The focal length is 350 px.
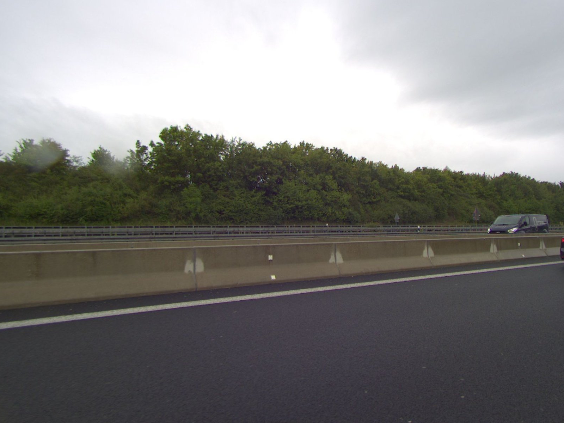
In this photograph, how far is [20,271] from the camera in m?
5.51

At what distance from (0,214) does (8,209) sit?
0.99 meters

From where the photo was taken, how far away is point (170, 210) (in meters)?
44.1

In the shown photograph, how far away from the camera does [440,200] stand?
223ft

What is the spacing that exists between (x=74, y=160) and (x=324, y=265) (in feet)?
155

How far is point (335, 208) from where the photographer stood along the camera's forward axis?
5447cm

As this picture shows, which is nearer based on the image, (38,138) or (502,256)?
(502,256)

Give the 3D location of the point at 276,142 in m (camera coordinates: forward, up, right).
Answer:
(55.92, 10.65, -0.93)

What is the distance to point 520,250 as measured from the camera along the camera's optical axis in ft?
42.5

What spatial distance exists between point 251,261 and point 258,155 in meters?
43.0

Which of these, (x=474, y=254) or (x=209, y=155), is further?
(x=209, y=155)

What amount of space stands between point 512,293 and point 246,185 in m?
45.1

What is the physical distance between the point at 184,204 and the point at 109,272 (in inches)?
1637

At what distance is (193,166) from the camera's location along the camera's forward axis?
1904 inches

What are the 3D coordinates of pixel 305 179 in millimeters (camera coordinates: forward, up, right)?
(56204, 4899, 3798)

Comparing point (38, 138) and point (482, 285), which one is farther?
point (38, 138)

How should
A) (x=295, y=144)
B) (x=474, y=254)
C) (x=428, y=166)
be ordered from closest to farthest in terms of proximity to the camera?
(x=474, y=254)
(x=295, y=144)
(x=428, y=166)

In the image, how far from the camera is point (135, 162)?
149ft

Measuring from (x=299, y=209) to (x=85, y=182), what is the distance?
1123 inches

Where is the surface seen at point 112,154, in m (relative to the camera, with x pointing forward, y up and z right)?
(53.79, 8.40, -26.04)

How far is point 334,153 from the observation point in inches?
2596

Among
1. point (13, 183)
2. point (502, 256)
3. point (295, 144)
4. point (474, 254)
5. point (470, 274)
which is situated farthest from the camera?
point (295, 144)

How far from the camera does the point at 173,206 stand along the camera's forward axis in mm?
45377
